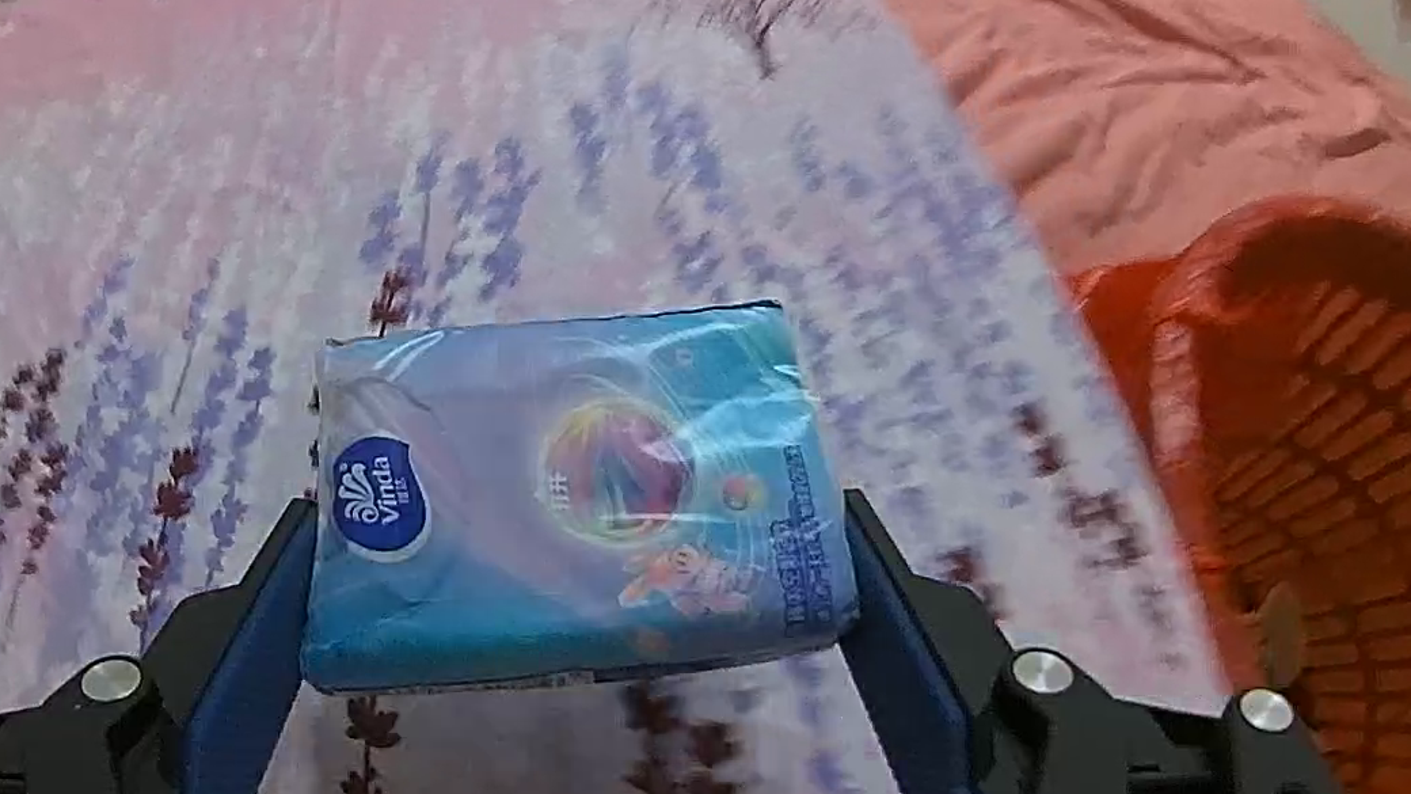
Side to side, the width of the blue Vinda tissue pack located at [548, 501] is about 6 centimetres.
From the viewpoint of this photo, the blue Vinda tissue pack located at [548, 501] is 10 centimetres away.
